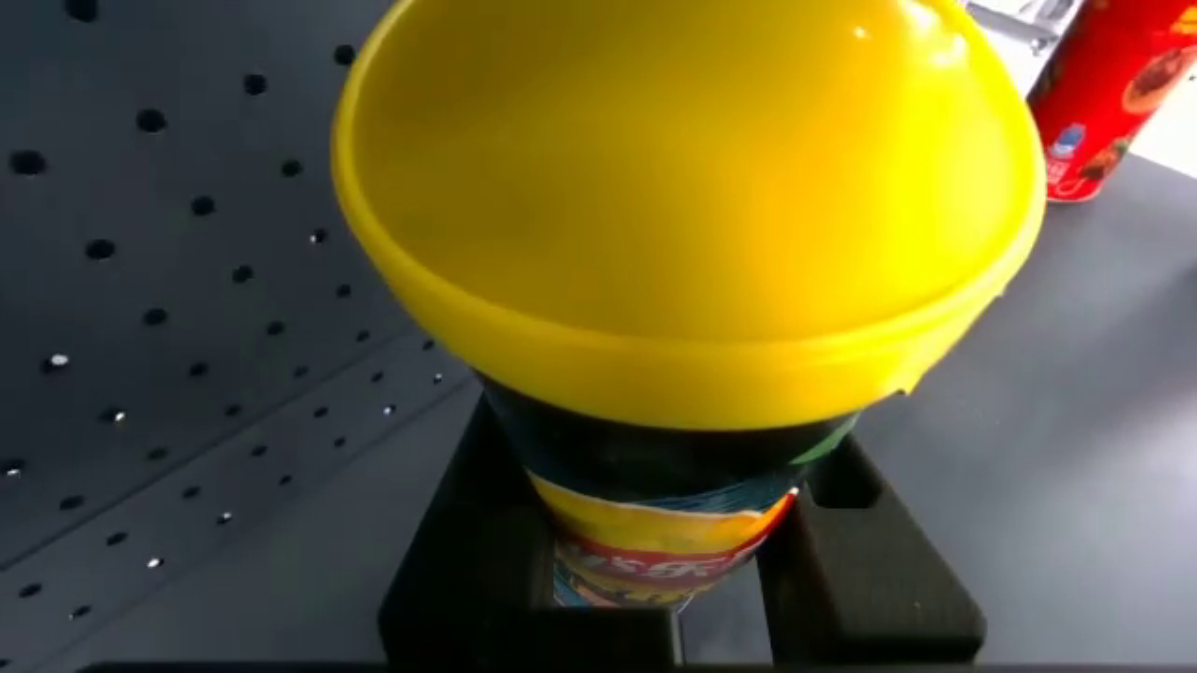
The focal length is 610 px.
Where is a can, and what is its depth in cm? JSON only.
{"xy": [1124, 57], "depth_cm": 31.4}
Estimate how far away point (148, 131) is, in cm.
16.0
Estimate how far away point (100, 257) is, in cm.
16.8
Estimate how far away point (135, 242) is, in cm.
17.0
